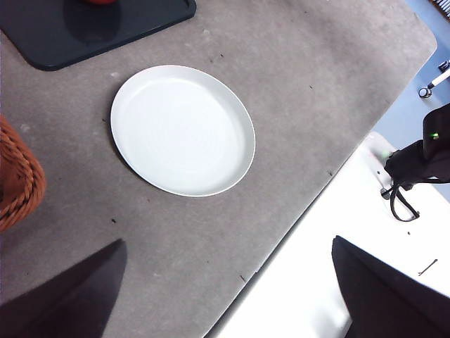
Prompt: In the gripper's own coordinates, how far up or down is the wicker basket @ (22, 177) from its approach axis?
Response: 3.0 cm down

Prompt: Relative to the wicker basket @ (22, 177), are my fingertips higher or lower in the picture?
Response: Lower

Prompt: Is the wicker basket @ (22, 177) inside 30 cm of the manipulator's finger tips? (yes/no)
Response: Yes

